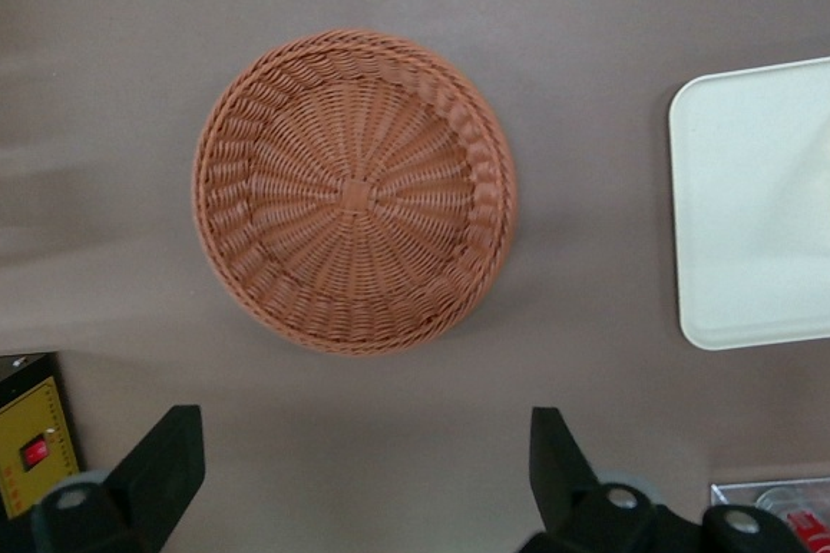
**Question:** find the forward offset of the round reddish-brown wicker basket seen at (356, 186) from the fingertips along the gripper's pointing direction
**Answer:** 38.5 cm

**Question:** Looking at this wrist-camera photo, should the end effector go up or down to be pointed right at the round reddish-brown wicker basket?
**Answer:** up

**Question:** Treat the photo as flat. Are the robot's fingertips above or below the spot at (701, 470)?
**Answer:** above

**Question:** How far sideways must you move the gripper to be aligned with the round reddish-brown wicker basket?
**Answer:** 4.0 cm to the left

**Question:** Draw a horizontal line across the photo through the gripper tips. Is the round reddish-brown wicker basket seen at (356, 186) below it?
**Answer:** no

